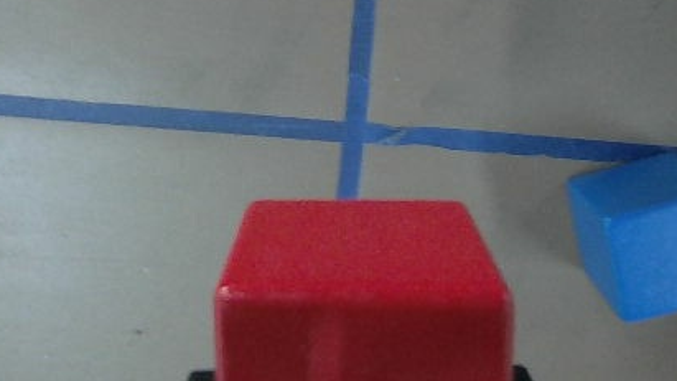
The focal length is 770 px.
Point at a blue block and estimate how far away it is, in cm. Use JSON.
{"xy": [651, 220], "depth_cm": 30.3}
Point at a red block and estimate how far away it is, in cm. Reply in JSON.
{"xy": [363, 314], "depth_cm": 12.9}
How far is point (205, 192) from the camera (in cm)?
35.6
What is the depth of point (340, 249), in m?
0.144
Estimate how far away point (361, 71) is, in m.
0.340
